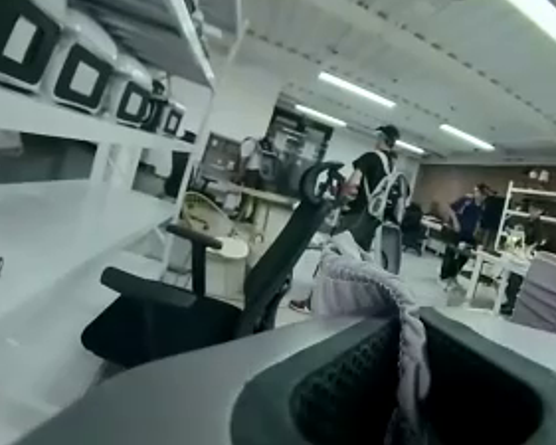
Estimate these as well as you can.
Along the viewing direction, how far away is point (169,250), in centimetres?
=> Depth: 232.5 centimetres.
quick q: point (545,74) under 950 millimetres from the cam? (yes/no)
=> no
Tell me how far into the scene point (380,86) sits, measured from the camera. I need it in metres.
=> Approximately 4.040 metres.
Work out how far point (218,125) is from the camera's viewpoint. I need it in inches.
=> 215.0 inches from the camera.
